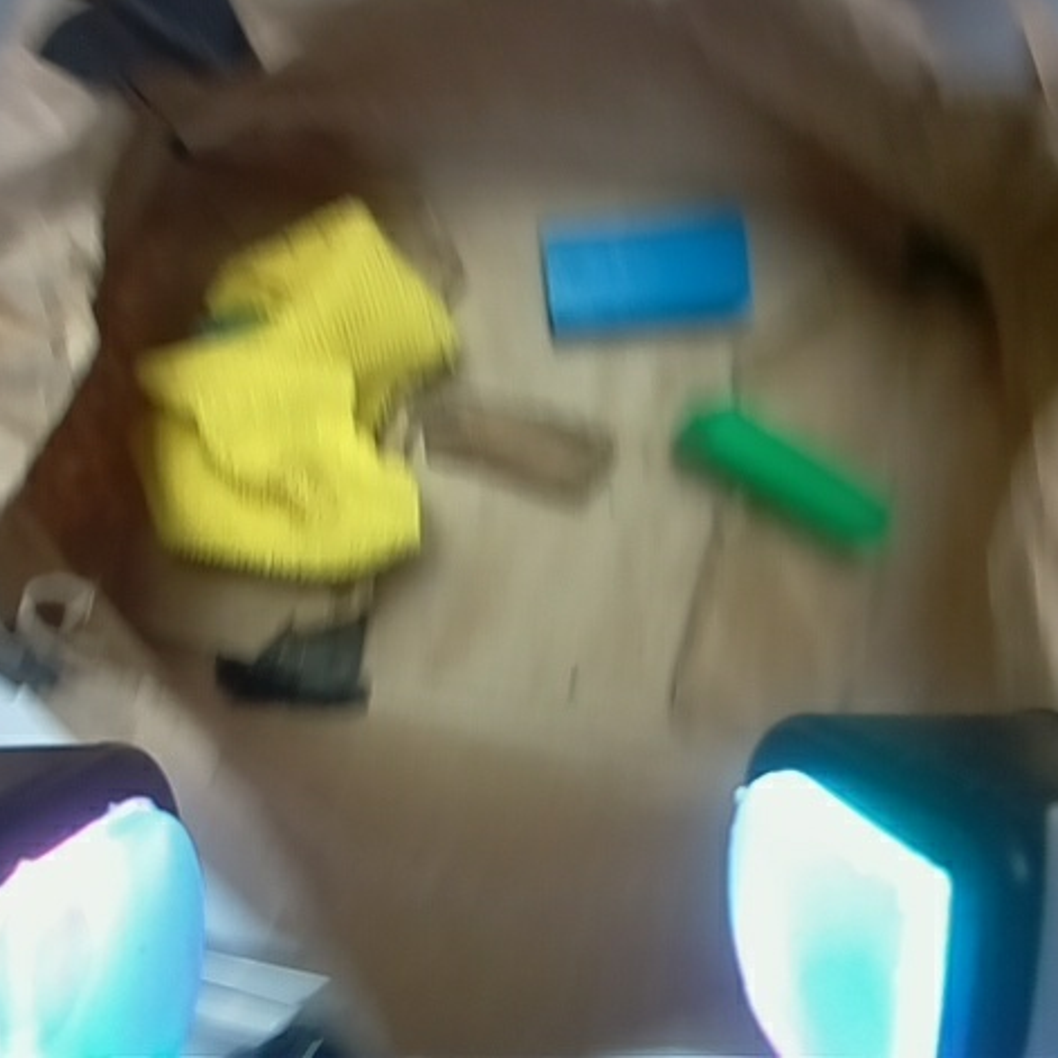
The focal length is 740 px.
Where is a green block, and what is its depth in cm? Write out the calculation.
Pixel: (782, 477)
Edge pixels: (683, 421), (885, 533)
Size in the image = sqrt((885 - 683)^2 + (533 - 421)^2) = 231 px
Physical size ≈ 6.5 cm
Depth = focal length * physical size / size in the image = 740 * 6.5 / 231 = 20.8 cm
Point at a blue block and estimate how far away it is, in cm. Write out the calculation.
Pixel: (643, 272)
Edge pixels: (543, 282), (751, 260)
Size in the image = sqrt((751 - 543)^2 + (282 - 260)^2) = 209 px
Physical size ≈ 6.2 cm
Depth = focal length * physical size / size in the image = 740 * 6.2 / 209 = 22.0 cm
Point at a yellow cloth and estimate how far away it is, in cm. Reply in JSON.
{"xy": [290, 407], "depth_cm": 18.6}
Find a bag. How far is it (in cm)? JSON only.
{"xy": [515, 630], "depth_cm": 23.7}
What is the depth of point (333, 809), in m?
0.197
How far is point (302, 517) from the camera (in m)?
0.186
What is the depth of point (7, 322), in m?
0.143
